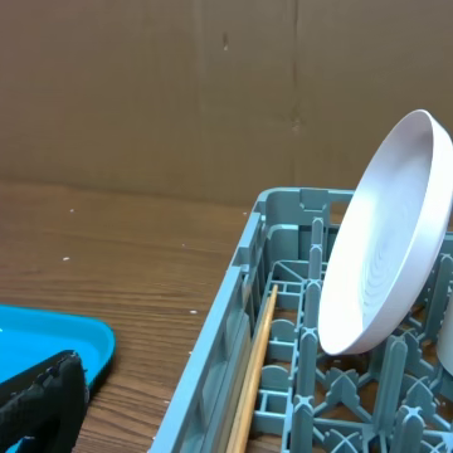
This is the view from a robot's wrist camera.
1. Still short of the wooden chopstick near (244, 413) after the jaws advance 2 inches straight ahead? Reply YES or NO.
YES
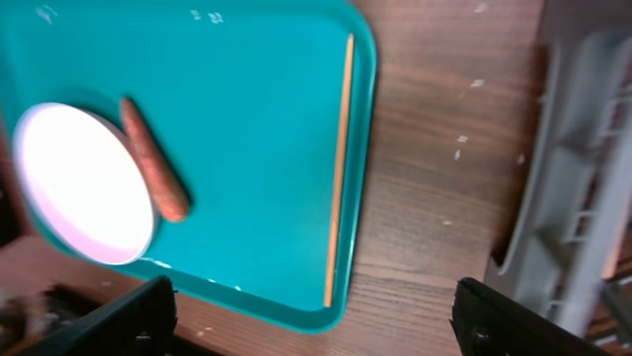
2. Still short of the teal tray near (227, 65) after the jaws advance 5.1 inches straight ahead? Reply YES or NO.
YES
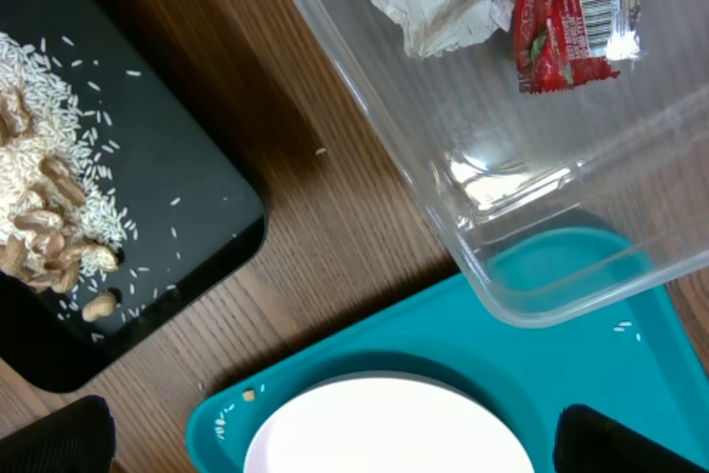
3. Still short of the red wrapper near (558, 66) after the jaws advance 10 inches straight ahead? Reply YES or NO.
NO
